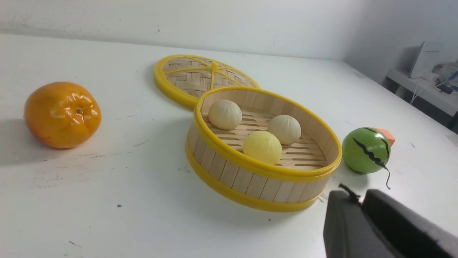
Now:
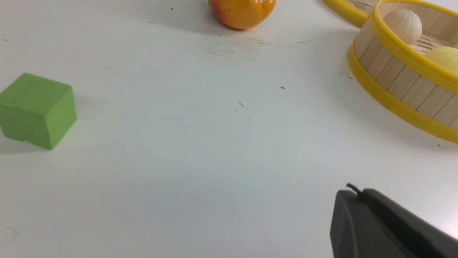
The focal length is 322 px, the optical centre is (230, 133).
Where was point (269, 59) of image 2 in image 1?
[104, 175]
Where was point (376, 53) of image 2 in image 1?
[203, 149]
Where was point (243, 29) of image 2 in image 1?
[72, 147]
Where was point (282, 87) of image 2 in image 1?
[118, 205]
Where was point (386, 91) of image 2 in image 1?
[218, 181]
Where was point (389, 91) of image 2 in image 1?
[221, 181]
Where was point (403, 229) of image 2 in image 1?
on the gripper
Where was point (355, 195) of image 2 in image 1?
on the gripper
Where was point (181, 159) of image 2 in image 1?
out of view
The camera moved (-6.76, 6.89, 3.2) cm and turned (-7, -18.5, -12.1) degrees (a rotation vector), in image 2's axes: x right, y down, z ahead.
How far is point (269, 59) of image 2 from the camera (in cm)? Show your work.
Match in image 1: (104, 175)
Lens distortion: small
Corrected for the turn = (104, 175) rotated by (7, 18.5, 12.1) degrees = (212, 119)
Shift in y = 119 - 59 = 60 px
Pixels from centre = 119 - 133 = -14 px
Depth = (focal length * move down - pixels from centre * move ahead) / shift = (322 * 6.89 - (-14) * 3.2) / 60 = (2218.58 - (-44.8)) / 60 = 2263.38 / 60 = 37.7 cm
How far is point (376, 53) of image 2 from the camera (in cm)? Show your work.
Match in image 1: (203, 149)
Lens distortion: small
Corrected for the turn = (203, 149) rotated by (7, 18.5, 12.1) degrees = (309, 115)
Shift in x = 309 - 376 = -67 px
Pixels from centre = 309 - 230 = 79 px
Depth = (focal length * move right - pixels from centre * move ahead) / shift = (322 * (-6.76) - 79 * 3.2) / (-67) = (-2176.72 - 252.8) / (-67) = -2429.52 / (-67) = 36.3 cm
